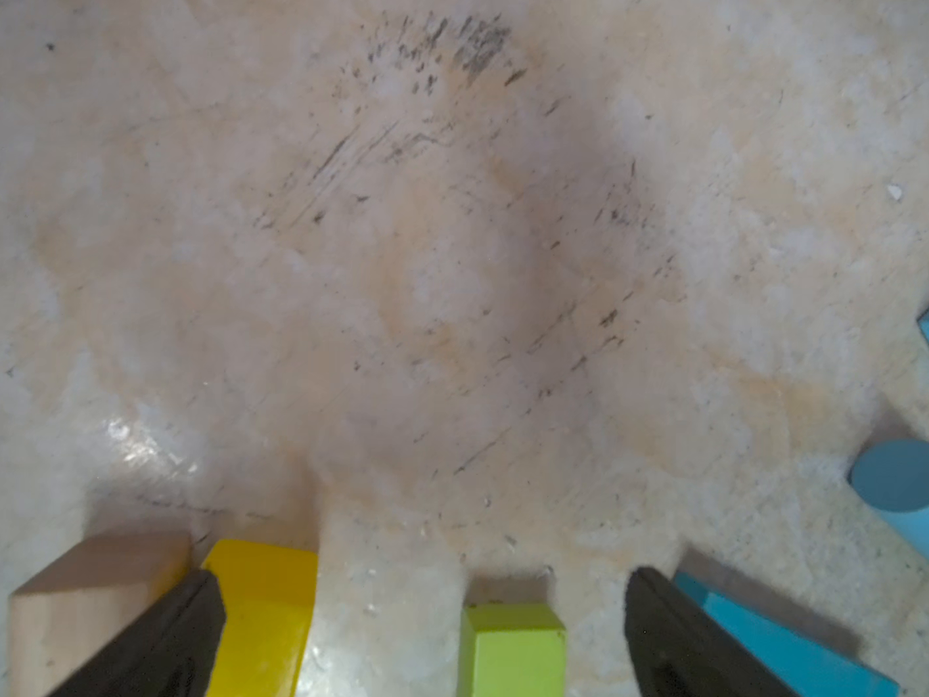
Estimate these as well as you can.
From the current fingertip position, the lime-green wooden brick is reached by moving 2.7cm right, 5.2cm down and 1.5cm forward.
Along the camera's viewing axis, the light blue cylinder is 15.7cm out.
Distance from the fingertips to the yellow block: 4.5cm.
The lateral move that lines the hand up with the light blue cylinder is 17.3cm right.
